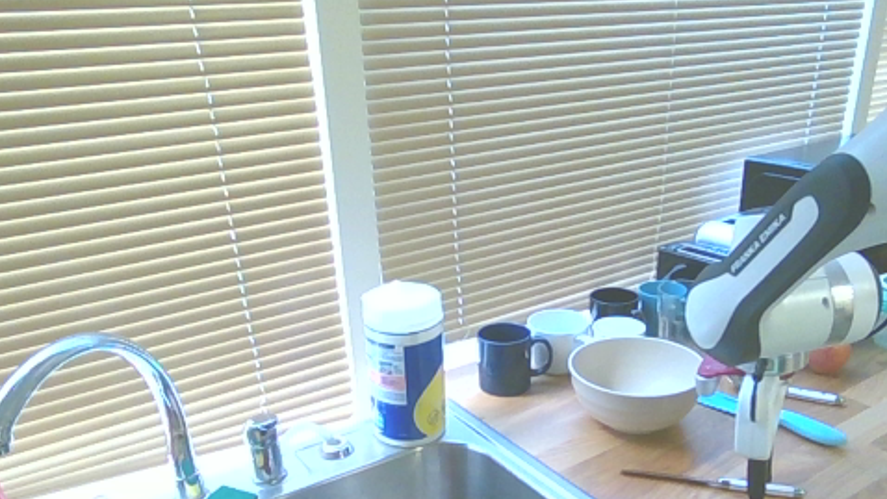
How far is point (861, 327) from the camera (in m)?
0.685
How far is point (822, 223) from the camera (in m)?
0.551
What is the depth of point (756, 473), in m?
0.851
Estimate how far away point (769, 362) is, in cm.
79.3
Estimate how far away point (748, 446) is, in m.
0.778
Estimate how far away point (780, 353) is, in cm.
69.5
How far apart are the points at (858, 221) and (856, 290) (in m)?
0.166
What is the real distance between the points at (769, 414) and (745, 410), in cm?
2.3
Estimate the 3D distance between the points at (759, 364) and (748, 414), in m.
0.062
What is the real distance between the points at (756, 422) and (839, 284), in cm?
16.9
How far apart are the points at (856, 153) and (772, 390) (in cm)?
30.7
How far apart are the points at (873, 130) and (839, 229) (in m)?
0.072
